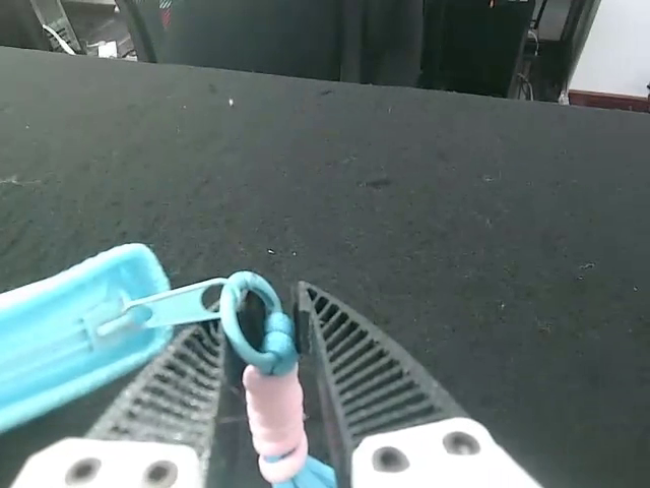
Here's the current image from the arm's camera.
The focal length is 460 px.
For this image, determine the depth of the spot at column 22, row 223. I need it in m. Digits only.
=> 0.321
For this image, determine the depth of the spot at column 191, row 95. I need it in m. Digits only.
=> 0.415
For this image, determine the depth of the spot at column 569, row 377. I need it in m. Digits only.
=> 0.212
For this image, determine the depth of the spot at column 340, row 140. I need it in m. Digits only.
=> 0.346
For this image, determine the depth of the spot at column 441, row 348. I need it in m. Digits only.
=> 0.227
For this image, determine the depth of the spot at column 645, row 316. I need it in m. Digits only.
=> 0.228
